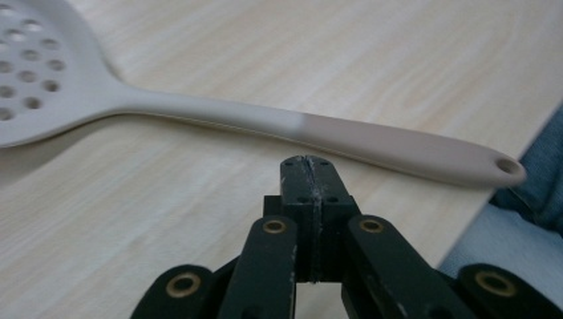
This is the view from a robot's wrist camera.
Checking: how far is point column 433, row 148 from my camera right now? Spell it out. Two hundred two millimetres.
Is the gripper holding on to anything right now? No, its jaws are closed and don't appear to be holding anything.
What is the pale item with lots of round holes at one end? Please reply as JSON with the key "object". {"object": "slotted spatula or skimmer"}
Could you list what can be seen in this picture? Slotted utensil, wooden table, gripper, blue denim
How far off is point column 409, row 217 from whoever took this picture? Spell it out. One hundred ninety-nine millimetres.
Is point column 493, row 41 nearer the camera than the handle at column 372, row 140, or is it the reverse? The handle at column 372, row 140.
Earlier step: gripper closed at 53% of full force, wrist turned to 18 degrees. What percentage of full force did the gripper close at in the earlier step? The gripper closed at 53% of full force.
